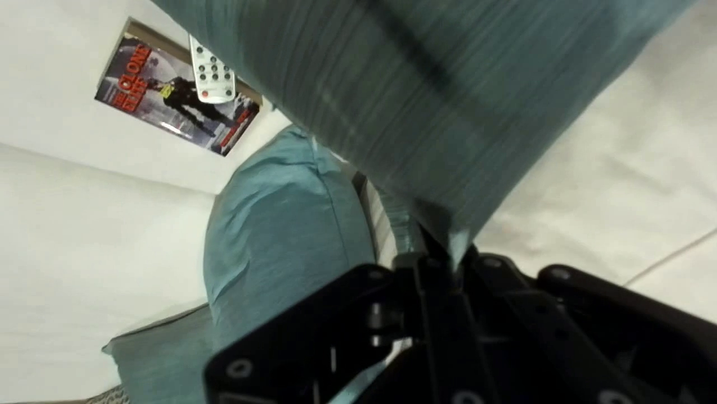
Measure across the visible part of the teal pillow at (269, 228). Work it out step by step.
Physical size ≈ 27.5 cm
Opposite edges: (203, 265), (351, 183)
Apparent size = √((351 − 203)² + (265 − 183)²) = 169 px
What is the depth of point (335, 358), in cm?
10.6
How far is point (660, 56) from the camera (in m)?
0.341
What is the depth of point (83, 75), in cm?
50.8
